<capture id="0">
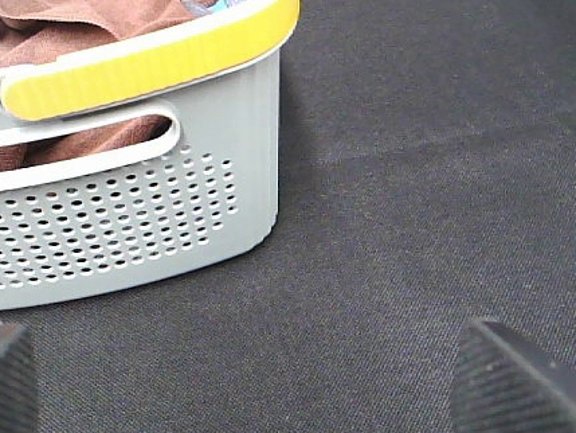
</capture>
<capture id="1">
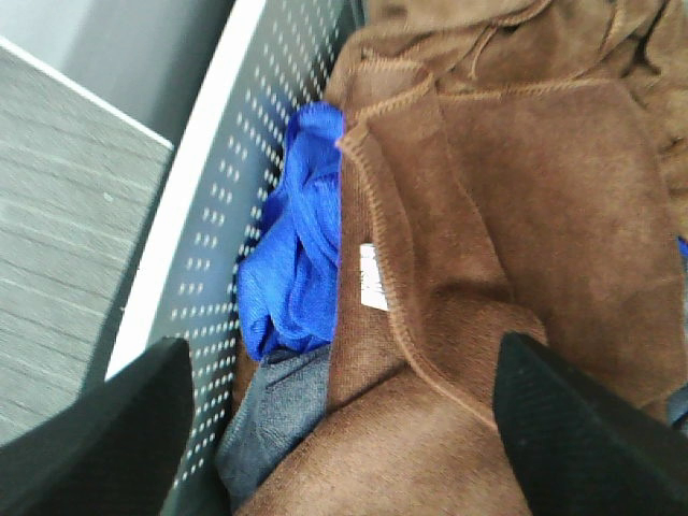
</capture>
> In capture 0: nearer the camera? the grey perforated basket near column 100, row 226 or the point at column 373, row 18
The grey perforated basket near column 100, row 226 is the nearer one.
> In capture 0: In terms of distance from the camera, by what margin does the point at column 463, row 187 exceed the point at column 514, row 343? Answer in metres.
Roughly 0.366 meters farther from the camera.
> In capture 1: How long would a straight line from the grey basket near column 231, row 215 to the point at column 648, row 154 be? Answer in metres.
About 0.193 meters.
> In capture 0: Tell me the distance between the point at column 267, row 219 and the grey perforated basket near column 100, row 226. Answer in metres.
It comes to 0.112 meters.
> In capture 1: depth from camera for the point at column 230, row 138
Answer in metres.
0.212 meters, roughly.
